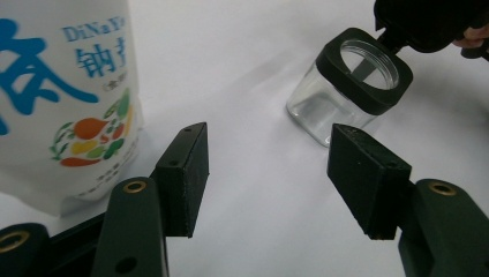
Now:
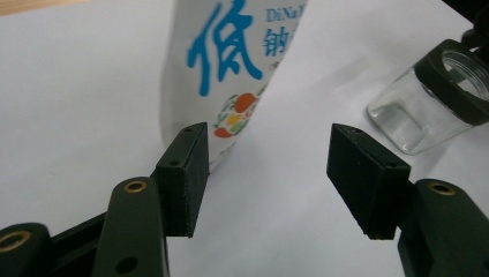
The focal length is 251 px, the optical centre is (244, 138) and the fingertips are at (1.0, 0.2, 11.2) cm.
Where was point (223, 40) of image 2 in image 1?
[4, 70]
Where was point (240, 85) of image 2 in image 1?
[70, 112]
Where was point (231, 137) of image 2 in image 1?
[100, 162]
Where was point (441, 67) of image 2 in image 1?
[339, 60]
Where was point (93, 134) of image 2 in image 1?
out of view
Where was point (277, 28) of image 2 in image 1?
[89, 46]
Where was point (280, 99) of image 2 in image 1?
[189, 106]
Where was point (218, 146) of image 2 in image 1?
[86, 173]
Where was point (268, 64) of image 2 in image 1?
[99, 85]
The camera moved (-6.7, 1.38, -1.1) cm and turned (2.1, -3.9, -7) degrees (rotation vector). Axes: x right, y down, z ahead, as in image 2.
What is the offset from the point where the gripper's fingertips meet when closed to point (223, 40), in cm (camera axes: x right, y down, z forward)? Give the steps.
Match in image 1: (4, 70)
Lens distortion: small
Corrected for the turn = (4, 70) rotated by (-2.1, 3.9, 7) degrees = (46, 58)
Parallax in x = 46 - 223 = -177 px
Pixels from centre = 46 - 244 = -198 px
Depth = (focal length * move right - pixels from centre * move ahead) / parallax = (251 * (-6.7) - (-198) * (-1.1)) / (-177) = (-1681.7 - 217.8) / (-177) = -1899.5 / (-177) = 10.7 cm
Right of the camera = (x - centre x) * depth / focal length = (223 - 244) * 10.7 / 251 = -0.9 cm
Down from the camera = (y - centre y) * depth / focal length = (40 - 138) * 10.7 / 251 = -4.2 cm
From the fingertips = (right, down, depth) - fingertips = (-0.9, -4.2, 10.7) - (1.0, 0.2, 11.2) = (-1.9, -4.4, -0.5) cm
Between the fingers? no
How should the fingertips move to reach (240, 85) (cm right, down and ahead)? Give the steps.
Match in image 1: (70, 112)
Lens distortion: small
Corrected for the turn = (70, 112) rotated by (-2.1, 3.9, 7) degrees = (98, 103)
Parallax in x = 98 - 240 = -142 px
Pixels from centre = 98 - 244 = -146 px
Depth = (focal length * move right - pixels from centre * move ahead) / parallax = (251 * (-6.7) - (-146) * (-1.1)) / (-142) = (-1681.7 - 160.6) / (-142) = -1842.3 / (-142) = 13.0 cm
Right of the camera = (x - centre x) * depth / focal length = (240 - 244) * 13.0 / 251 = -0.2 cm
Down from the camera = (y - centre y) * depth / focal length = (85 - 138) * 13.0 / 251 = -2.7 cm
From the fingertips = (right, down, depth) - fingertips = (-0.2, -2.7, 13.0) - (1.0, 0.2, 11.2) = (-1.2, -2.9, 1.8) cm
Between the fingers? no
